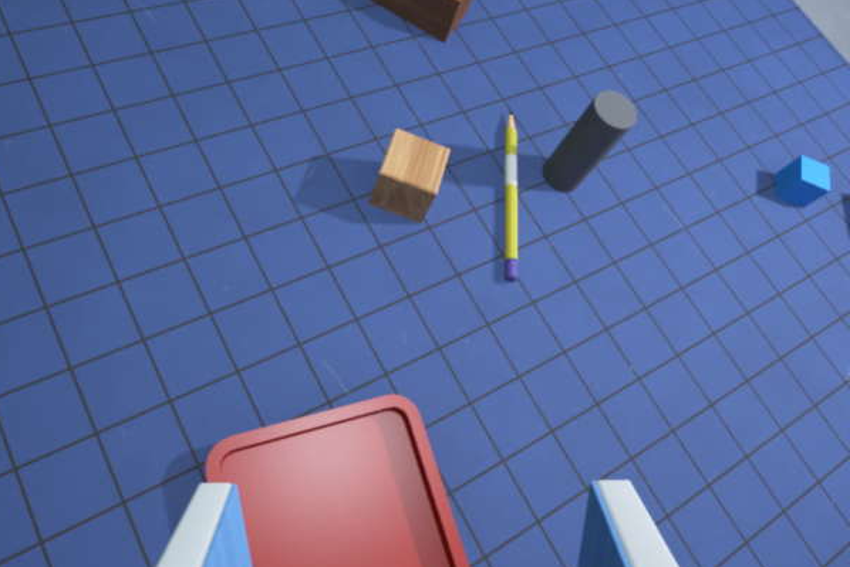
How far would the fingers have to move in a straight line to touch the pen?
26.4 cm.
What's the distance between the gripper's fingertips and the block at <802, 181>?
40.7 cm.
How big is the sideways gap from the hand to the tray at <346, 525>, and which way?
Left 2.7 cm.
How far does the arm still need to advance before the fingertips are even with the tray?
10.9 cm.
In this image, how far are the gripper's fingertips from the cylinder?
27.3 cm.
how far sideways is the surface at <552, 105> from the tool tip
Right 9.6 cm.
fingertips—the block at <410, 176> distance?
22.3 cm.
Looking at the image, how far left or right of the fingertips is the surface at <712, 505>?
Right 16.1 cm.
